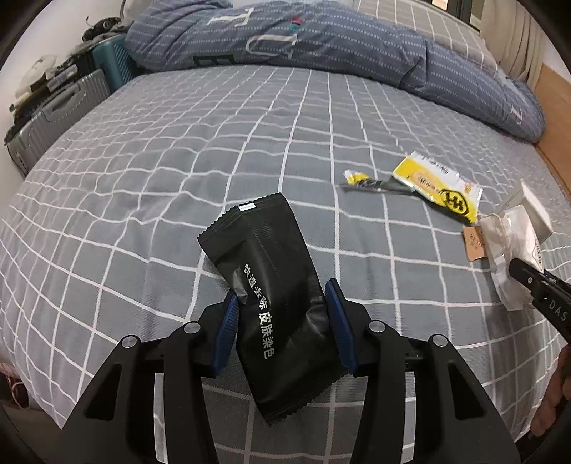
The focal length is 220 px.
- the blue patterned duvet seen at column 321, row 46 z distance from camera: 43.7 cm
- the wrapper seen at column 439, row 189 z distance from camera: 19.4 cm
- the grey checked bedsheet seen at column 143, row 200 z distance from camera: 18.5 cm
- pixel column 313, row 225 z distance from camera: 17.2 cm
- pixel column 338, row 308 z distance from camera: 8.9 cm
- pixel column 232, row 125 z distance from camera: 27.0 cm
